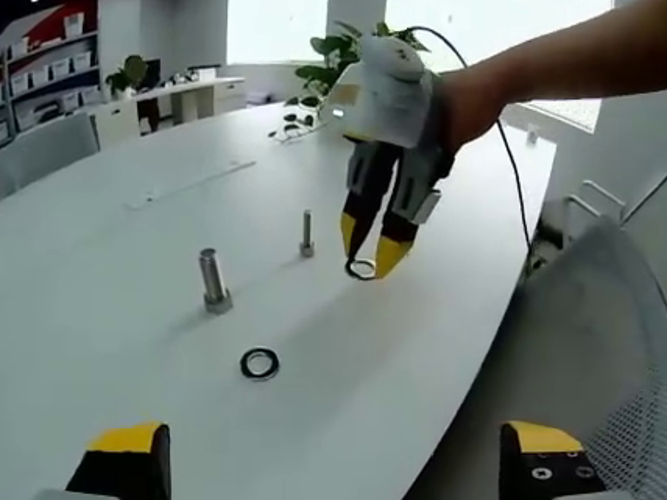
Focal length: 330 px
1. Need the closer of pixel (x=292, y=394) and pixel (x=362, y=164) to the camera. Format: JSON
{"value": "pixel (x=292, y=394)"}
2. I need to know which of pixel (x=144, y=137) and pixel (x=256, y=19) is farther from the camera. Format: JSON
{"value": "pixel (x=256, y=19)"}
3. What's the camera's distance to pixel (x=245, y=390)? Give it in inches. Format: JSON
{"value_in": 9.6}
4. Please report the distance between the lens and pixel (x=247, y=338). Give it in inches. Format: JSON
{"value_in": 11.4}
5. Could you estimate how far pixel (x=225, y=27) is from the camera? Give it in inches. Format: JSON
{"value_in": 126.1}
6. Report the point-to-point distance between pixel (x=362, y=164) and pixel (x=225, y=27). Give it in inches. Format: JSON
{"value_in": 164.4}
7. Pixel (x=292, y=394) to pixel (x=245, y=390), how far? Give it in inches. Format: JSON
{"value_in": 1.5}
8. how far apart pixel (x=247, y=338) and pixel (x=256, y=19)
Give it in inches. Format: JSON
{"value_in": 154.5}
